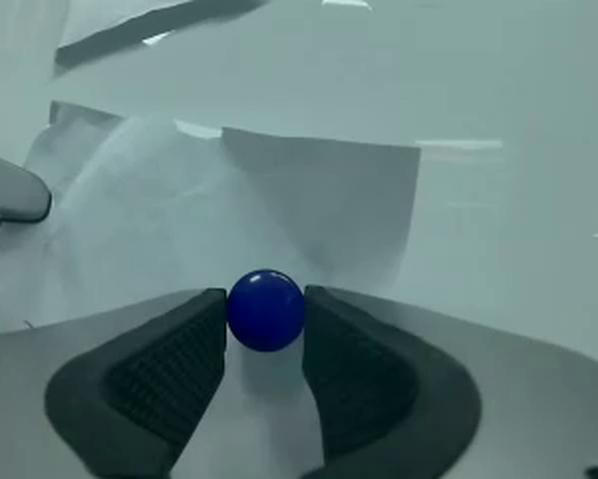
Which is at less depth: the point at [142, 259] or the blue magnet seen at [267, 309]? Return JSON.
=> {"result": "blue magnet seen at [267, 309]"}
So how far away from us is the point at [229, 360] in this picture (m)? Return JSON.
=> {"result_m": 0.144}
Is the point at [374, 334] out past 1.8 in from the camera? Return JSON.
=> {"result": true}
